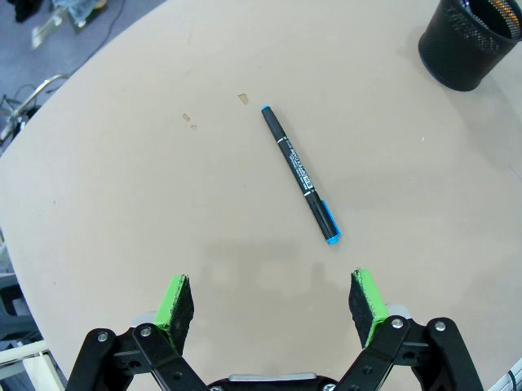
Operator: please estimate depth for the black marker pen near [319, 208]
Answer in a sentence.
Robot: The black marker pen near [319, 208] sits about 23.7 centimetres away.
